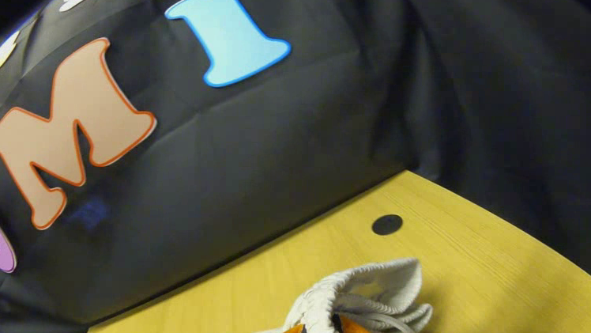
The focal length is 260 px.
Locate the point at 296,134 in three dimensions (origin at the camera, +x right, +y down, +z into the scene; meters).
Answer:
(0.002, -0.072, 0.488)

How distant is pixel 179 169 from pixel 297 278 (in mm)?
319

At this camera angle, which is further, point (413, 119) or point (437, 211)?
point (413, 119)

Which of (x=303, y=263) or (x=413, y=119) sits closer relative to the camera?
(x=303, y=263)

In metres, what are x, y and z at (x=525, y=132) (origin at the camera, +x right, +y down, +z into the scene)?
(0.551, -0.139, 0.434)

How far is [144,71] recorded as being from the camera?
1.332ft

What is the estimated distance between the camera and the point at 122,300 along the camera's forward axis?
0.45 m

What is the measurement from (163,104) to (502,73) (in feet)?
2.41

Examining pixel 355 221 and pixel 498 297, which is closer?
pixel 498 297

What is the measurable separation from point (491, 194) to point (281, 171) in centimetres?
60.4

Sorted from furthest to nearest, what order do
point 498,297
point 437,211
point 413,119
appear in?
point 413,119
point 437,211
point 498,297

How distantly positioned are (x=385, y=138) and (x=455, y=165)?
0.766ft

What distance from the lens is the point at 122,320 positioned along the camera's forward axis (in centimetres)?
45.6

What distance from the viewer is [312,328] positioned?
0.10 metres

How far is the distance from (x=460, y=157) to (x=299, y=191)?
0.45 metres

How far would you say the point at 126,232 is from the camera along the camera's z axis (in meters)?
0.45

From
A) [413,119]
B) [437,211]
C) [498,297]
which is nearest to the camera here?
[498,297]

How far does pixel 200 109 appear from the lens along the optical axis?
1.487 feet

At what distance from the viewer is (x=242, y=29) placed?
43.4cm

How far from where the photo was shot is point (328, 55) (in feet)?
1.55

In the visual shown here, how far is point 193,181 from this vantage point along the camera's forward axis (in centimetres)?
46.8

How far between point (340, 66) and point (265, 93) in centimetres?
16.3

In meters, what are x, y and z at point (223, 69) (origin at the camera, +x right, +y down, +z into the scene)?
(-0.139, -0.218, 0.446)
